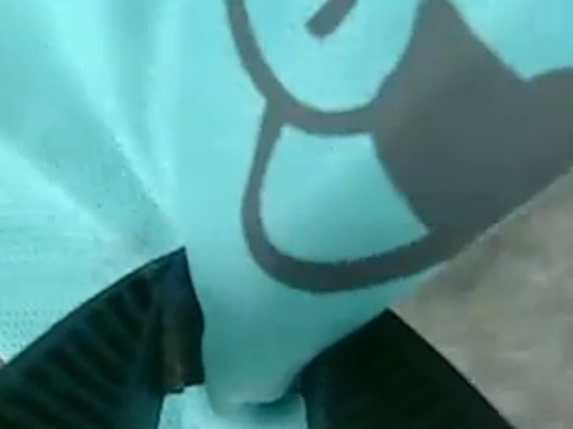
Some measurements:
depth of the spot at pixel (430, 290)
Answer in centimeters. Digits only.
17.3
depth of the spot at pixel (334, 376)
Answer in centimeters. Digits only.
10.8
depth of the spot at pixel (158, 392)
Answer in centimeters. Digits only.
11.2
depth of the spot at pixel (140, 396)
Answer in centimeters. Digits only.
10.6
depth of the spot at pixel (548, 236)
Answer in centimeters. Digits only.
16.0
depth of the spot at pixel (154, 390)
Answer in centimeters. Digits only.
11.1
